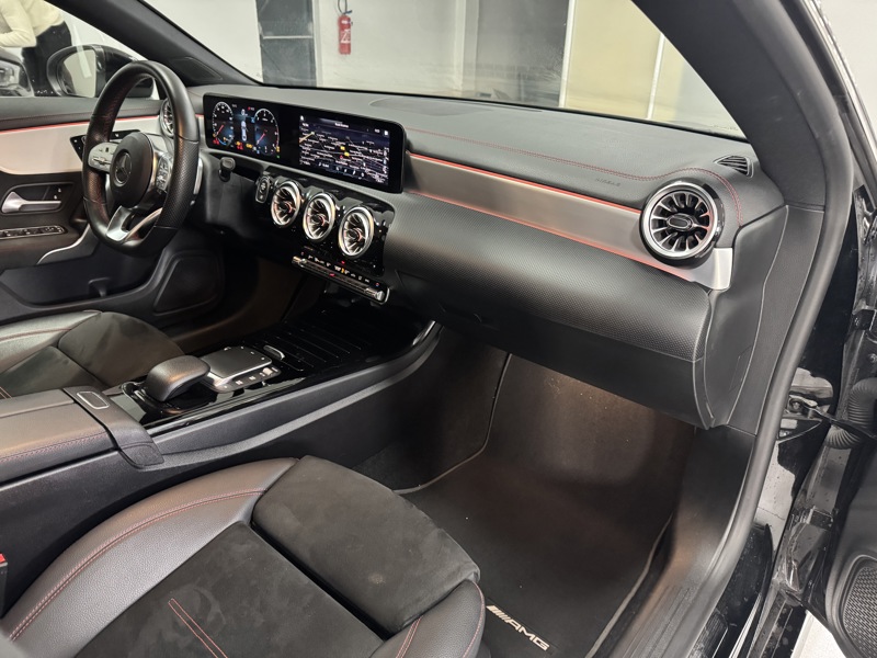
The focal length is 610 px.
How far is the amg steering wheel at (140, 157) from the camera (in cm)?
115.2
